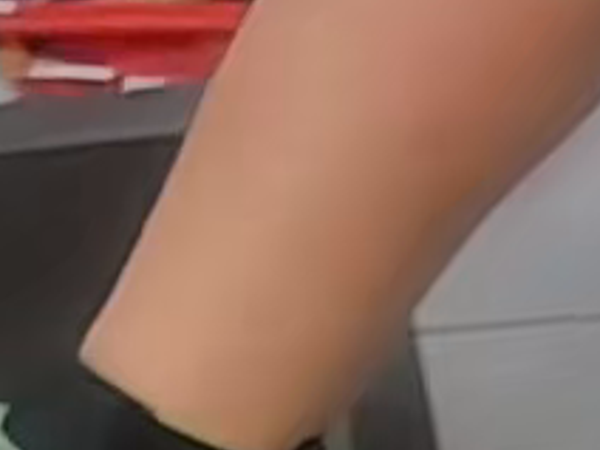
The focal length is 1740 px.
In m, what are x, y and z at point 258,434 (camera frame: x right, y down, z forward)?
(-0.008, 0.042, 0.346)

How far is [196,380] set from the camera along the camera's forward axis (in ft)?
1.109

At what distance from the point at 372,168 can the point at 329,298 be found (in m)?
0.027

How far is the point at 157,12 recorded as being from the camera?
2.204 feet

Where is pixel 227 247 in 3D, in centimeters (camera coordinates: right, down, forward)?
(-1.4, 0.4, 33.4)

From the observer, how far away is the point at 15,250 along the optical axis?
0.508 meters

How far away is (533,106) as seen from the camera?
1.133 feet

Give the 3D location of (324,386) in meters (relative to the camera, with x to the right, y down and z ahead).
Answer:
(0.005, 0.032, 0.349)

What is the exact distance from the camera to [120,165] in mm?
489

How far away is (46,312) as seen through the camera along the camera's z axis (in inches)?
20.81

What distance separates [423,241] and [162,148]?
6.01 inches

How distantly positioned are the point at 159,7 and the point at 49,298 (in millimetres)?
183

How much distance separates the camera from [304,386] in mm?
346

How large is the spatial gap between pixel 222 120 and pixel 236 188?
0.019 metres

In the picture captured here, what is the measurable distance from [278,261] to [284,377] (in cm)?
2.5

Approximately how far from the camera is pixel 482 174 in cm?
34.9

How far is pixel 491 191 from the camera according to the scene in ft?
1.163
